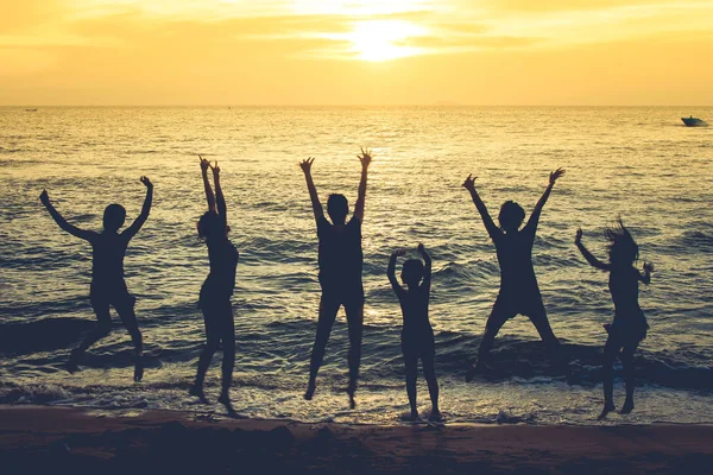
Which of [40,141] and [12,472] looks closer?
[12,472]

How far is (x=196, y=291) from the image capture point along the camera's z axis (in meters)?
15.1

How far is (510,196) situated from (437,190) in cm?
370

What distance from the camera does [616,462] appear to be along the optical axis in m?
6.23

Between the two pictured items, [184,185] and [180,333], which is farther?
[184,185]

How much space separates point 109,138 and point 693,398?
76.2m

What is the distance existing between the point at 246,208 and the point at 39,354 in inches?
672

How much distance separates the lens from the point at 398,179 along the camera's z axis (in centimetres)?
3944

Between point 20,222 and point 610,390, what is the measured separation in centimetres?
2093

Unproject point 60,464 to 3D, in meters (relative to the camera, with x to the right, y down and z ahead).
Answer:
(-2.52, 1.93, 5.84)

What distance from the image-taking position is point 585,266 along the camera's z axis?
17750 mm

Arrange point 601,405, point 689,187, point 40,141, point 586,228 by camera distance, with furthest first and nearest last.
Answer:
1. point 40,141
2. point 689,187
3. point 586,228
4. point 601,405

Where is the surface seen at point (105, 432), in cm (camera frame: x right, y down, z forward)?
(-249, 193, 680)

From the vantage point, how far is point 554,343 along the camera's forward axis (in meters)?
7.39

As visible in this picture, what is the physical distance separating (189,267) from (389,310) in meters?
6.12

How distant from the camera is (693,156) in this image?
51562 millimetres

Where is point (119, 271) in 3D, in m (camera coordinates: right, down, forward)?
(-2.64, 0.38, 7.67)

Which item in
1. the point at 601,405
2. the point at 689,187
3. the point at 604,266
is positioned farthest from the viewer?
the point at 689,187

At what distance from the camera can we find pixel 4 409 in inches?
323

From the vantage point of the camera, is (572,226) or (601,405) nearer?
(601,405)

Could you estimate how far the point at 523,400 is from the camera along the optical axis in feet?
29.1

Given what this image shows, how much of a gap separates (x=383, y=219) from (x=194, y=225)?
690 centimetres

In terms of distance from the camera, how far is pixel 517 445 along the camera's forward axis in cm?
680
